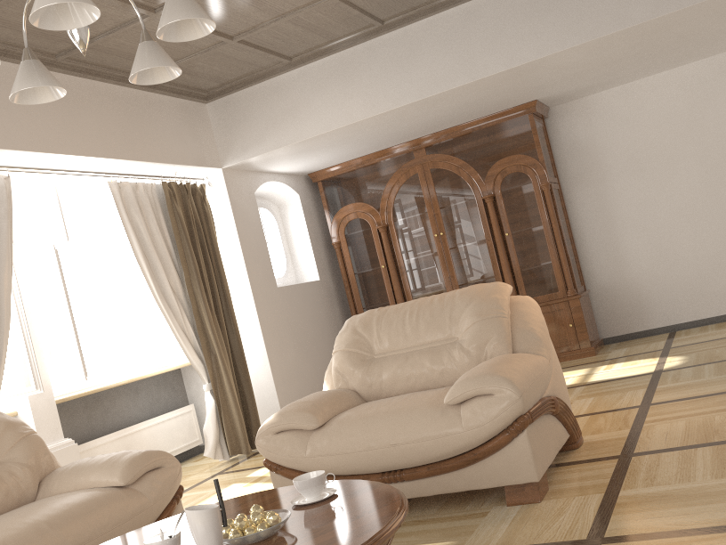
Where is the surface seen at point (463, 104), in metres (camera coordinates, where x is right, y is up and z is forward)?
(0.81, 1.36, 6.39)

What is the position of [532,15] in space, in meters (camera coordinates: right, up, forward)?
(1.18, 1.79, 5.48)

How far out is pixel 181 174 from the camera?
256 inches

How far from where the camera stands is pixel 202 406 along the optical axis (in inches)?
271

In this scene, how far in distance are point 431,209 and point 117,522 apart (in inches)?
190

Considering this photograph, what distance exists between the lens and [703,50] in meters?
6.50

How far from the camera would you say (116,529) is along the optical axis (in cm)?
312

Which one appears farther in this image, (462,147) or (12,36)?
(462,147)

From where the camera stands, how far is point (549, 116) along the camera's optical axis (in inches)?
293

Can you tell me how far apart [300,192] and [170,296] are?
2222mm

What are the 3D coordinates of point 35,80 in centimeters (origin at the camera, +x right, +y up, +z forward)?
(-98, 57, 241)

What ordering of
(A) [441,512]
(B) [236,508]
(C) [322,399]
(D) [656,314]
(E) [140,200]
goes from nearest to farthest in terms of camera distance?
(B) [236,508] → (A) [441,512] → (C) [322,399] → (E) [140,200] → (D) [656,314]

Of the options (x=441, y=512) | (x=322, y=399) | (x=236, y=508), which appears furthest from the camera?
(x=322, y=399)

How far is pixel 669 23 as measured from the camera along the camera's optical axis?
17.6 feet

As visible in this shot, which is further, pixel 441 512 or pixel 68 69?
pixel 68 69

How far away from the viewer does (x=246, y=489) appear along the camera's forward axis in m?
4.87

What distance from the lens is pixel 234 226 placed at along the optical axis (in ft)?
21.7

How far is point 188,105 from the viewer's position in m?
6.41

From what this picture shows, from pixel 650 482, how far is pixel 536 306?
3.83 feet

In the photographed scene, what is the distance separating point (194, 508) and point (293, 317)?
504 centimetres

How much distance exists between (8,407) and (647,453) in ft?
12.8

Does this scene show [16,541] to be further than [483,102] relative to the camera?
No

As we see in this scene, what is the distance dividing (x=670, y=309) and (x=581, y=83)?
2.21 metres
